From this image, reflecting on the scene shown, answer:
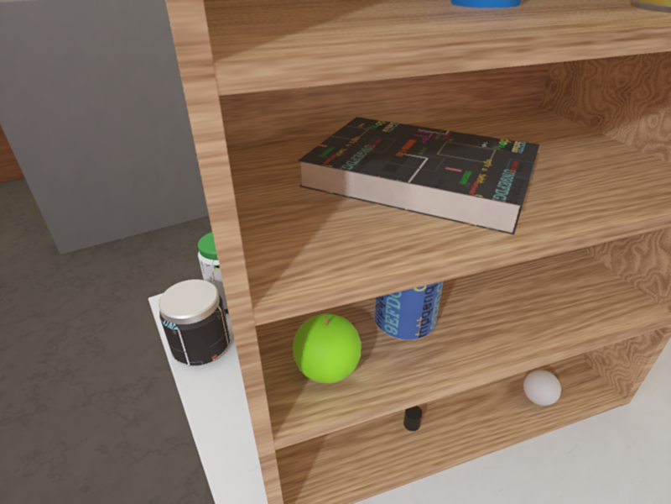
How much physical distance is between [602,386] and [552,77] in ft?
1.349

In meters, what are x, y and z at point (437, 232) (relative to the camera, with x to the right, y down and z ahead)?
(0.081, -0.016, 0.347)

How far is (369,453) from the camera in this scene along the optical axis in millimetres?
504

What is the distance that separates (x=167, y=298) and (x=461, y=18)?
0.493 m

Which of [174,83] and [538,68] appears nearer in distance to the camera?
[538,68]

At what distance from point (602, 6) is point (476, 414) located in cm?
44.4

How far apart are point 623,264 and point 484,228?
0.942 feet

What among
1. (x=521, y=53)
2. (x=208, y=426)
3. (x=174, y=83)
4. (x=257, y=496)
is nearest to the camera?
(x=521, y=53)

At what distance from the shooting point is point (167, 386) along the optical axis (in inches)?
57.20

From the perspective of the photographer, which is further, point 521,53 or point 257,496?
point 257,496

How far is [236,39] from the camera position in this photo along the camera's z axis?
23.5 centimetres

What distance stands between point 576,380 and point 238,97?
1.825ft

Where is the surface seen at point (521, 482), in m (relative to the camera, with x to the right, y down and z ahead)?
(0.208, 0.258, 0.490)

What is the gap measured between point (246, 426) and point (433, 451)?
0.754ft

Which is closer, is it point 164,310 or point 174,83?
point 164,310

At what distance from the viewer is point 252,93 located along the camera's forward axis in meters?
0.469

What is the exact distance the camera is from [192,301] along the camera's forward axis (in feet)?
1.951

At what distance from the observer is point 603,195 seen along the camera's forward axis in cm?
39.5

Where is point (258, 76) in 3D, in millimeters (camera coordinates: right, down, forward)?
(-35, -80, 200)

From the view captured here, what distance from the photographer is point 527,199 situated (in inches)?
15.33

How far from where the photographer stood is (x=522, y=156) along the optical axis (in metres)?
0.400

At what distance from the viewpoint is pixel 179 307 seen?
584 mm

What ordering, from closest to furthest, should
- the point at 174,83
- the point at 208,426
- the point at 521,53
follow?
the point at 521,53, the point at 208,426, the point at 174,83
